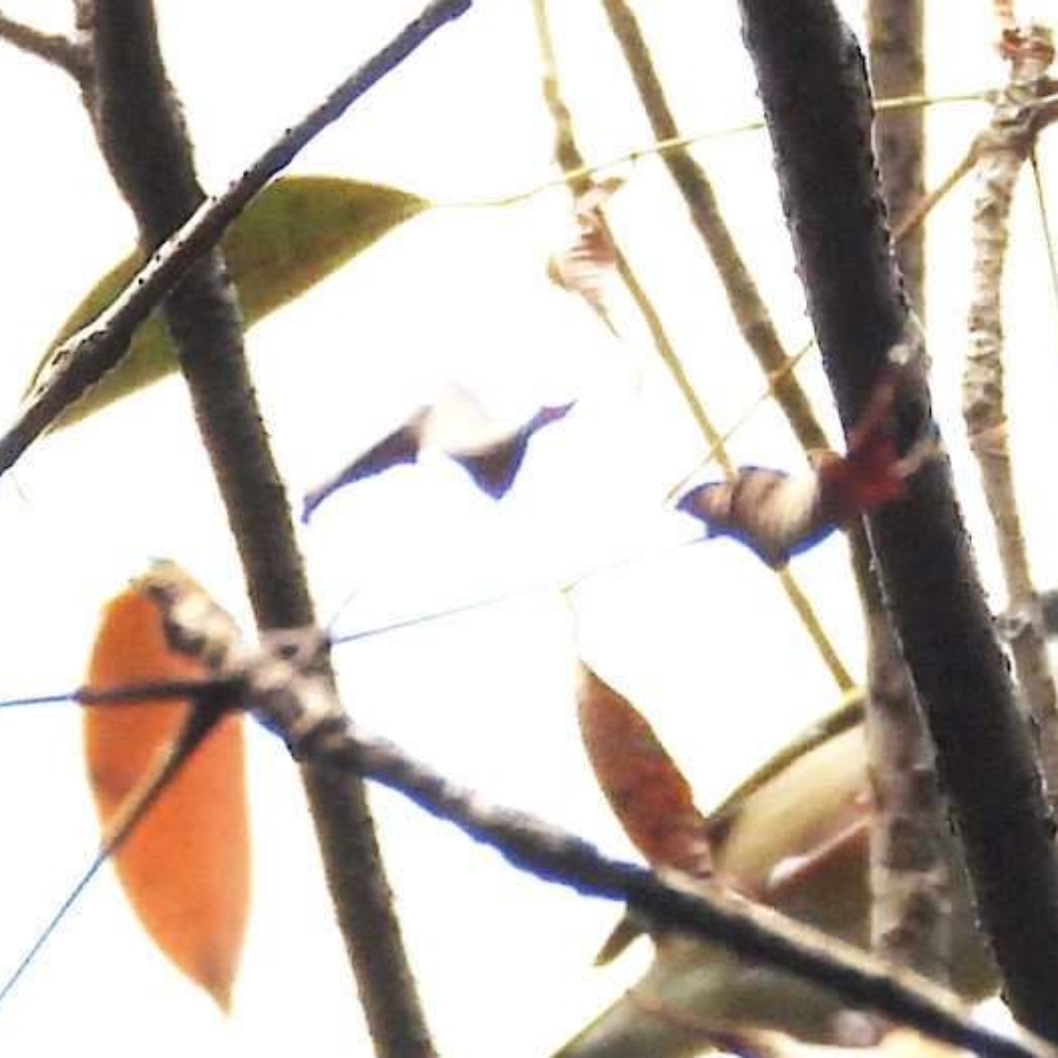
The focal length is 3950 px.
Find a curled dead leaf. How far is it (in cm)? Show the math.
Pixel: (186, 807)
Edge pixels: (123, 590), (224, 1010)
Span in the image = √((224 - 123)² + (1010 - 590)²) = 432 px
Actual span ≈ 5.9 cm
Distance from the camera = focal length × actual span / span in the image = 3950 × 5.9 / 432 = 53.9 cm
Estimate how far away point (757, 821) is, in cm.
81.0
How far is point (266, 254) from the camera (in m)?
0.507
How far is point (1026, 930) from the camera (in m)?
0.422
